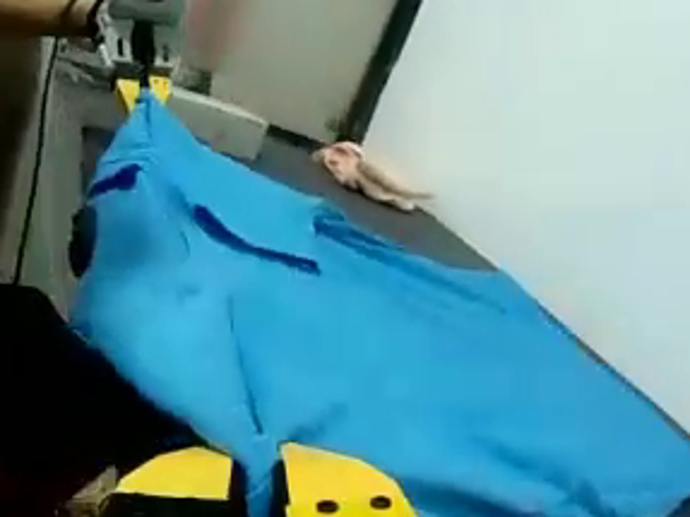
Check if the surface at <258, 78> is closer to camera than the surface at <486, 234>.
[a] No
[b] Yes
[a]
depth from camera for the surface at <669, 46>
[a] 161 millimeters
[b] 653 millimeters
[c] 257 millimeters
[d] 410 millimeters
[b]
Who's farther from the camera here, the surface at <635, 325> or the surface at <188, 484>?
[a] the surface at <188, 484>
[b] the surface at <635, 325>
[b]
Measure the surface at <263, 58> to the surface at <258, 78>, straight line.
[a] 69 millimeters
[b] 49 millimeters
[b]
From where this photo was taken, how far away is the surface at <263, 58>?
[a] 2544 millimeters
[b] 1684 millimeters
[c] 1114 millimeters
[c]
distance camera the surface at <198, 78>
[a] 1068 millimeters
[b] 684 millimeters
[a]
